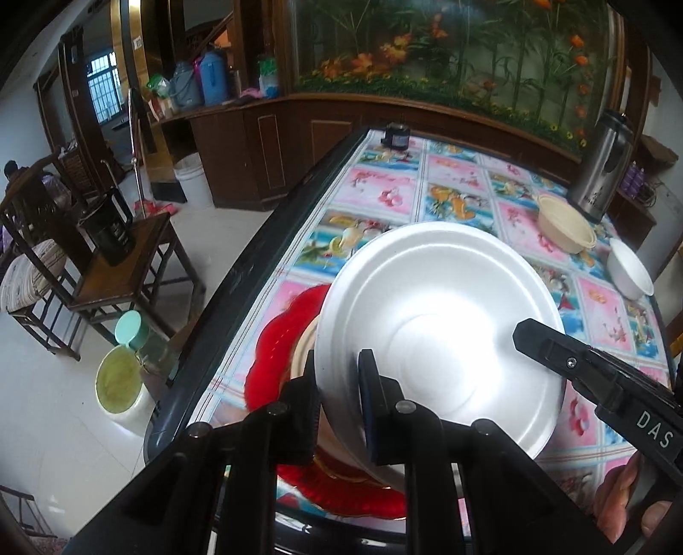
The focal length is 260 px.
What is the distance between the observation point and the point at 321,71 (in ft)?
3.352

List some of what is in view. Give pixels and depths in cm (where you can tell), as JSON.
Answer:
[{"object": "white bowl", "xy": [630, 268]}, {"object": "white round plate", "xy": [440, 325], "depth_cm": 14.2}, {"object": "beige bowl", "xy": [564, 226]}, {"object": "cream dish", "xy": [304, 346]}, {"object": "steel flask", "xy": [602, 166]}, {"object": "red scalloped plate", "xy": [273, 342], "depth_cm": 19.5}]

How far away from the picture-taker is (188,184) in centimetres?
152.0

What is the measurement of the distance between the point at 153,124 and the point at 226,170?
2.445 ft

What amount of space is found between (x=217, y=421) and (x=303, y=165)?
150.8cm

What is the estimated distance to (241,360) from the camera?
0.233m

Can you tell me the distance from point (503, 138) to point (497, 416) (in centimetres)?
137.9

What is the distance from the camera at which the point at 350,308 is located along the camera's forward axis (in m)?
0.117

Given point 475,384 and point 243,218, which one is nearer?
point 475,384

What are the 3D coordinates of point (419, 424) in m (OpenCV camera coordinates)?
(0.024, 0.040, 0.067)

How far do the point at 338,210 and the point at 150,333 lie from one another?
14.40 inches

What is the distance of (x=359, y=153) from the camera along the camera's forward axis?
0.516m

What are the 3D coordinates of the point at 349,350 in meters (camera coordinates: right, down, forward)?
(0.005, 0.027, 0.113)

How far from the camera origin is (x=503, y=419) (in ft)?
0.367

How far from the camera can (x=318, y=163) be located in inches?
19.13

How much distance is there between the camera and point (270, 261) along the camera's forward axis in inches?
12.37

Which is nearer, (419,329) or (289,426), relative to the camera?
(289,426)

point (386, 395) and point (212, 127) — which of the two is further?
point (212, 127)
